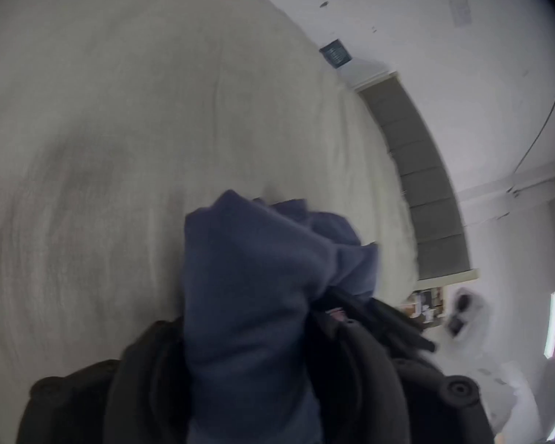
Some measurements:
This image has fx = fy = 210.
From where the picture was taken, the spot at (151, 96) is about 9 cm away.
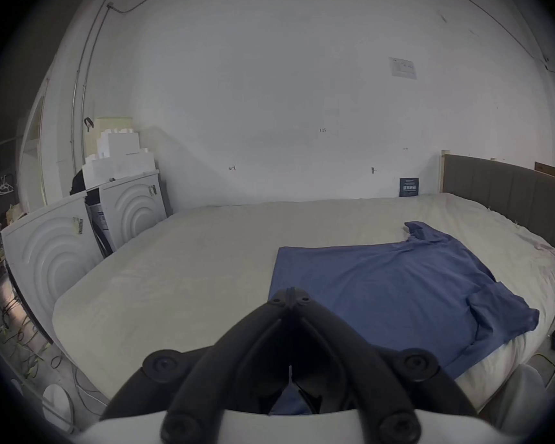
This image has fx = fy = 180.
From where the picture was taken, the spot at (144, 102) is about 111 cm away.
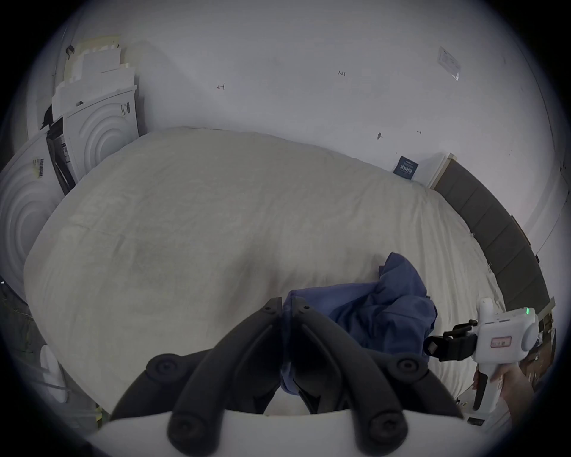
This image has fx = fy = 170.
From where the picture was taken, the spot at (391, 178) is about 80 cm away.
